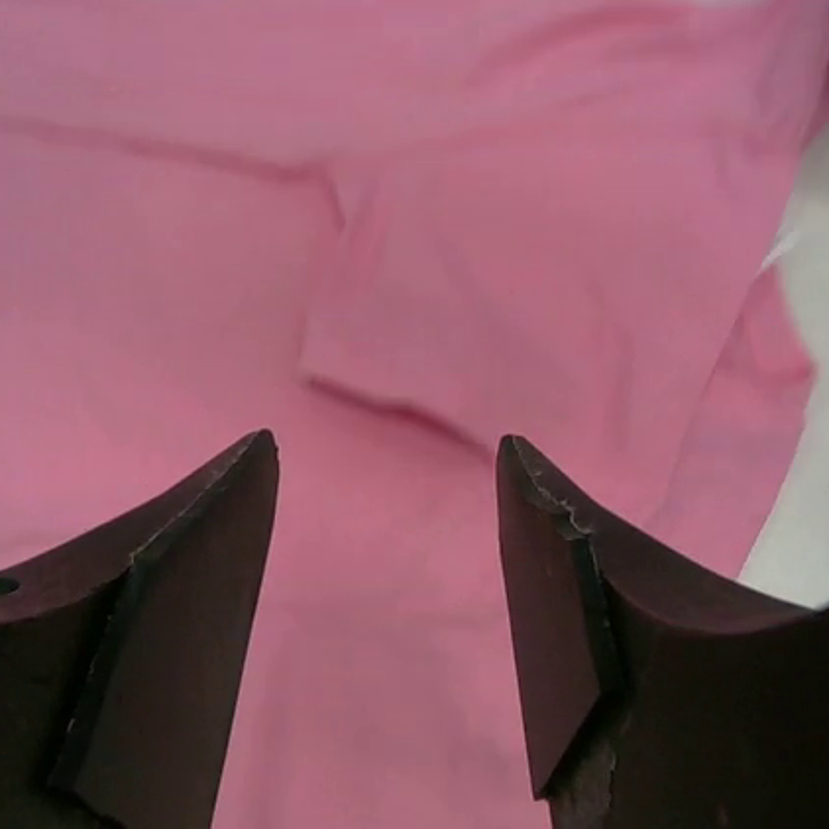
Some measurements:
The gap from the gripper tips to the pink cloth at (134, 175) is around 26.7 cm.
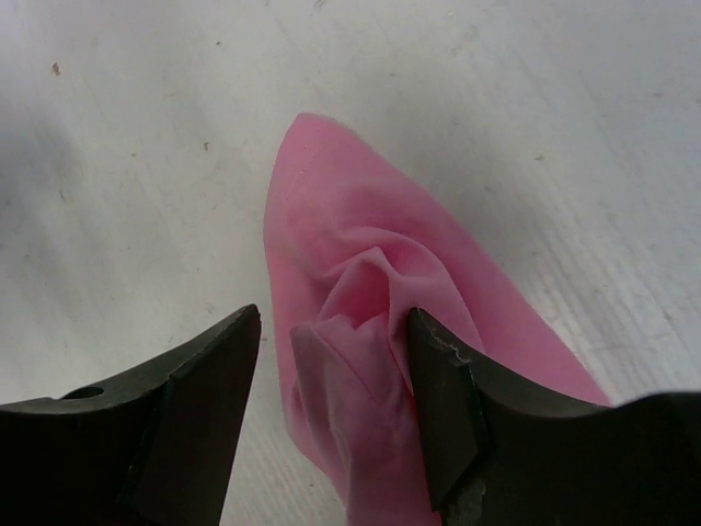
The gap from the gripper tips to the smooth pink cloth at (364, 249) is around 2.8 cm.
